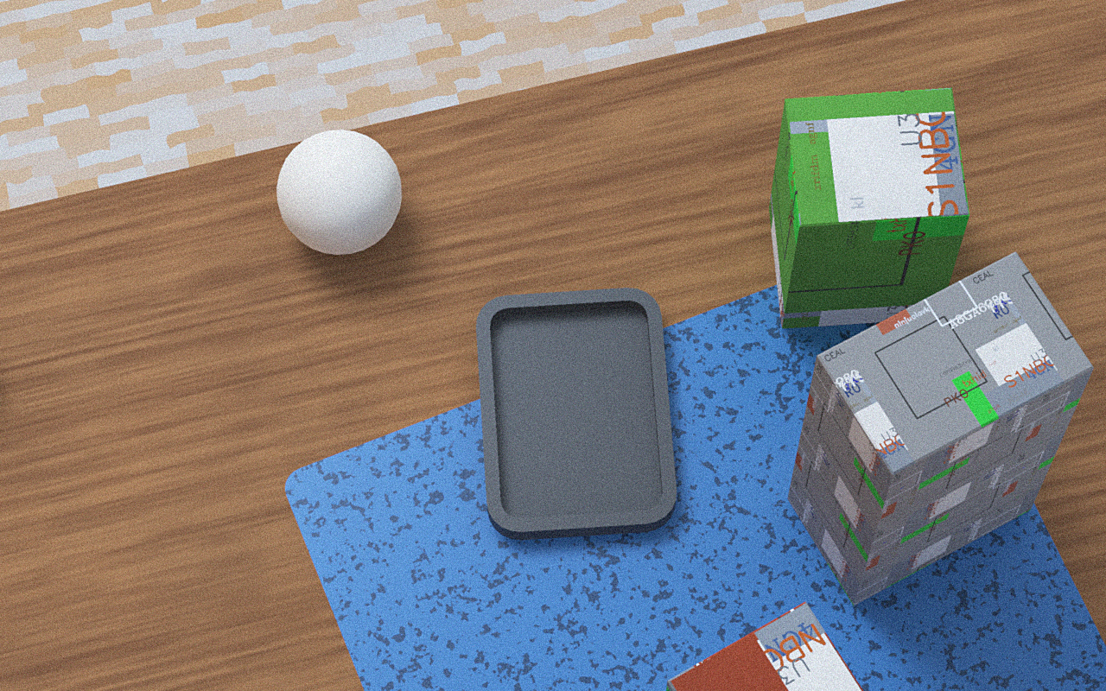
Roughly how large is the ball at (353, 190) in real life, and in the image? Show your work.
Actual size ≈ 5.5 cm
Opposite edges: (277, 197), (400, 186)
Apparent size = √((400 − 277)² + (197 − 186)²) = 123 px
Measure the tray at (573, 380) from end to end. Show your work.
Actual size ≈ 11.6 cm
Opposite edges: (568, 291), (584, 536)
Apparent size = √((584 − 568)² + (536 − 291)²) = 246 px
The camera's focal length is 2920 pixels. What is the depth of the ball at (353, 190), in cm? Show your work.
Distance = focal length × actual size / apparent size = 2920 × 5.5 / 123 = 130.6 cm
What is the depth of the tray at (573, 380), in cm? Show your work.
Distance = focal length × actual size / apparent size = 2920 × 11.6 / 246 = 137.7 cm
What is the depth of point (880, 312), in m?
1.320
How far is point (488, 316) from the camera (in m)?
1.322
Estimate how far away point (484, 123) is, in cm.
137.2
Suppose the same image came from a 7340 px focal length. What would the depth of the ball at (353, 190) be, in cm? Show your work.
Distance = focal length × actual size / apparent size = 7340 × 5.5 / 123 = 328.2 cm
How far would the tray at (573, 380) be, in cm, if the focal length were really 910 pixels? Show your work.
Distance = focal length × actual size / apparent size = 910 × 11.6 / 246 = 42.9 cm
